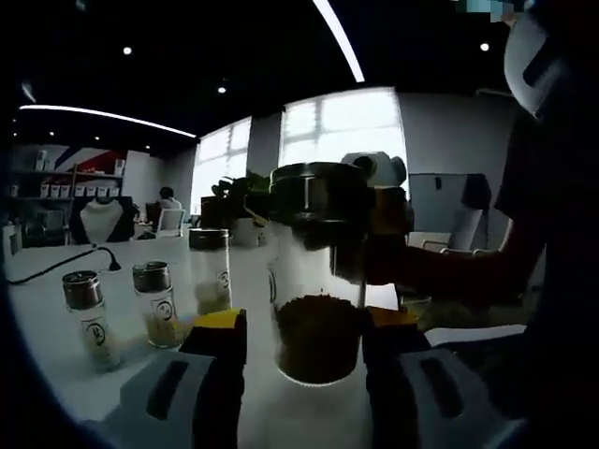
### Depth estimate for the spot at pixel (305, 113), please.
I'd say 258.8 centimeters.

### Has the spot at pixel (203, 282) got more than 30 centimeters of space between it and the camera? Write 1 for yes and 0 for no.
0

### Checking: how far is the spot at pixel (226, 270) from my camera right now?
About 23.1 centimeters from the camera.

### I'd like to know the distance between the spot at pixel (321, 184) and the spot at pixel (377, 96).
It comes to 283.0 centimeters.

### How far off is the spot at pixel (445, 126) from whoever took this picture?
It's about 177.4 centimeters away.

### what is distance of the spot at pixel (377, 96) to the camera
It's 213.0 centimeters away.

